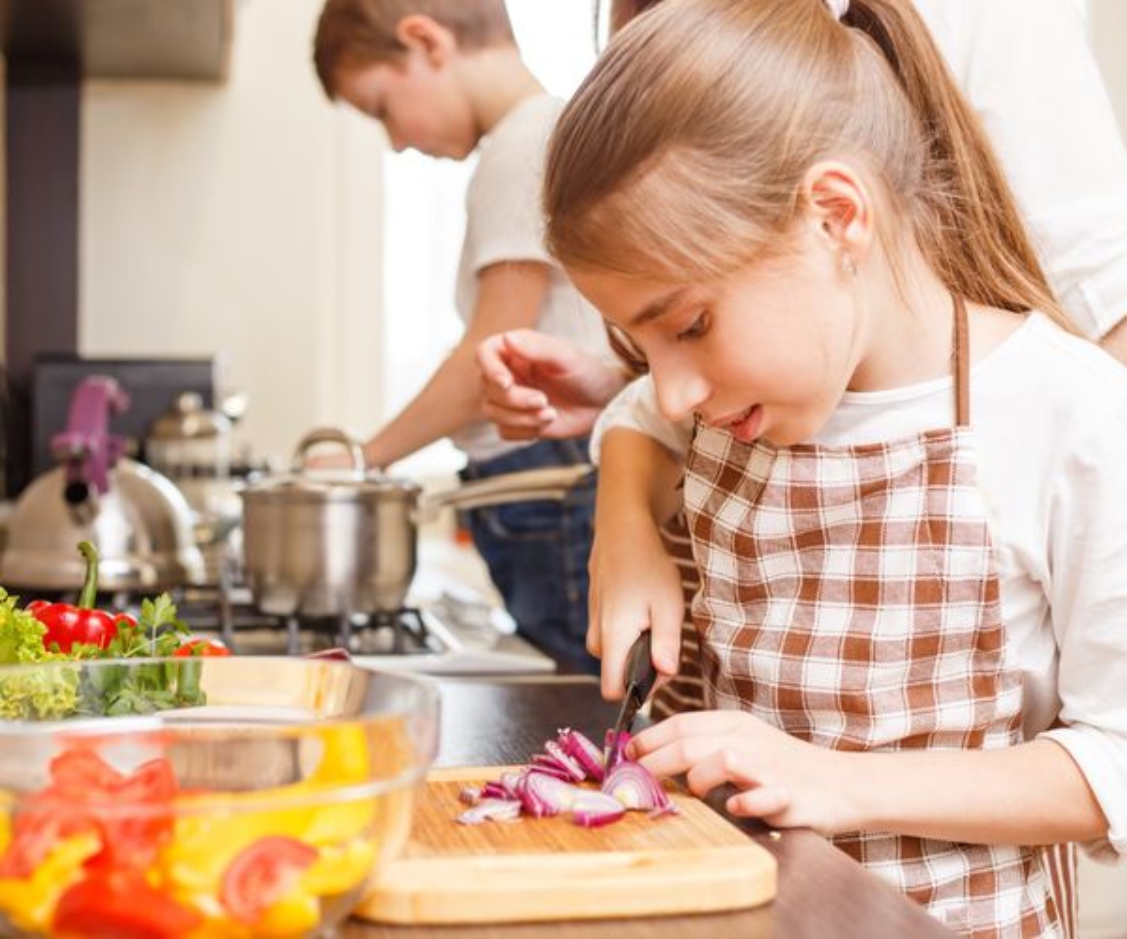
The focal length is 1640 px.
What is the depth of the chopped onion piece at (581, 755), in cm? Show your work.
Edges: (560, 729), (604, 776)
Physical size ≈ 3.4 cm
Size in pixels = √((604 − 560)² + (776 − 729)²) = 64 px
Distance = focal length × physical size / size in pixels = 1640 × 3.4 / 64 = 87.1 cm
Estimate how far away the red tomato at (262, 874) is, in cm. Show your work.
Edges: (297, 840), (228, 914)
Physical size ≈ 3.3 cm
Size in pixels = √((297 − 228)² + (914 − 840)²) = 101 px
Distance = focal length × physical size / size in pixels = 1640 × 3.3 / 101 = 53.6 cm
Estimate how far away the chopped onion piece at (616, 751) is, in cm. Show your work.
Edges: (621, 731), (608, 771)
Physical size ≈ 2.2 cm
Size in pixels = √((621 − 608)² + (771 − 731)²) = 42 px
Distance = focal length × physical size / size in pixels = 1640 × 2.2 / 42 = 85.9 cm
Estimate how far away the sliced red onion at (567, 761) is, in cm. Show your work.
Edges: (545, 744), (584, 781)
Physical size ≈ 2.8 cm
Size in pixels = √((584 − 545)² + (781 − 744)²) = 54 px
Distance = focal length × physical size / size in pixels = 1640 × 2.8 / 54 = 85.0 cm
